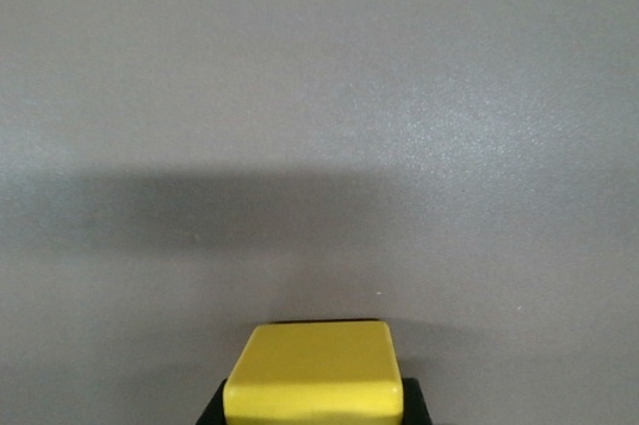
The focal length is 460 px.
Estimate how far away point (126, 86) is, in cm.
15.7
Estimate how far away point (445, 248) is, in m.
0.167
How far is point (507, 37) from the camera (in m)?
0.158
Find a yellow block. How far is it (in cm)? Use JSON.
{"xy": [312, 392], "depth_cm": 12.4}
